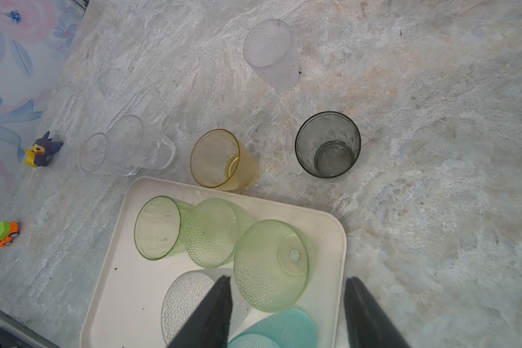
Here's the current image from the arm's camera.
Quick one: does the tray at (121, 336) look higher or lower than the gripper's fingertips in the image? The tray at (121, 336) is lower in the image.
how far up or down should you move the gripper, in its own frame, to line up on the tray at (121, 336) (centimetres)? You'd move 30.8 centimetres down.
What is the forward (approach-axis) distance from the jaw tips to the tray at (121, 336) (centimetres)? 14.7 centimetres in the pointing direction.
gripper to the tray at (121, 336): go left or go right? From what I can see, left.
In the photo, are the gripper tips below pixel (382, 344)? No.
